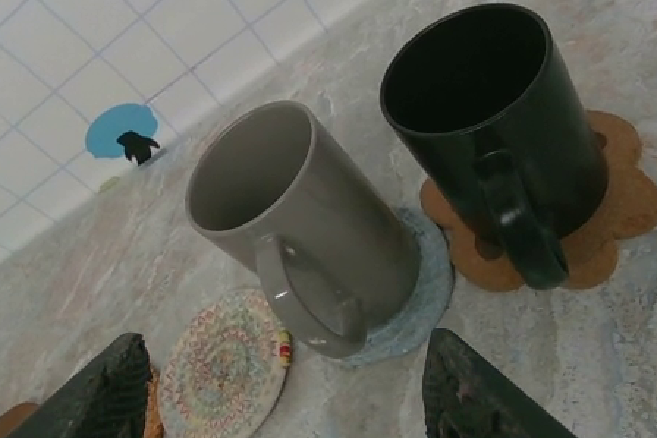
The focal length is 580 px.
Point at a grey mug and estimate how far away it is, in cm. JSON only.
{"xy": [305, 204], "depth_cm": 25.6}
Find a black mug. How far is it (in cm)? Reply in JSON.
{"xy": [496, 131], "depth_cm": 23.2}
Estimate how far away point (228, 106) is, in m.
0.629
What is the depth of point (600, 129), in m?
0.306
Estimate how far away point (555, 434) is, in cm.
6.1
